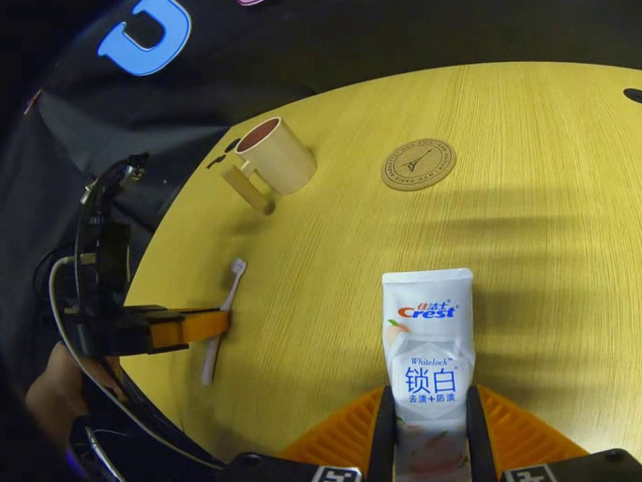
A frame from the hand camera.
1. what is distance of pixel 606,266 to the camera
157 mm
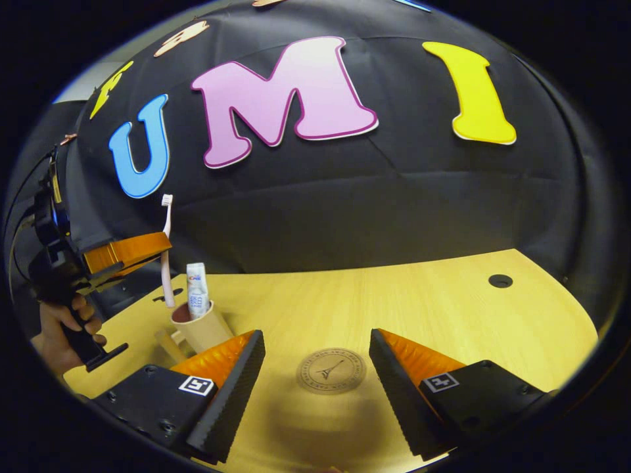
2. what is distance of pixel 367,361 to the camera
224 mm
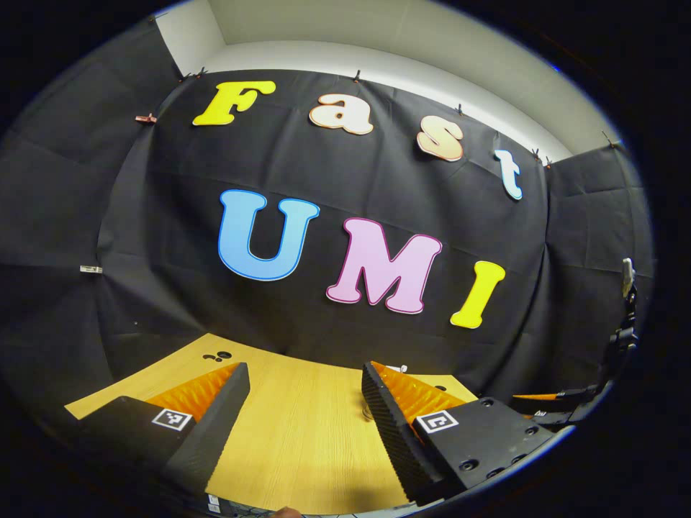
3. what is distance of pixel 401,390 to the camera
107 mm
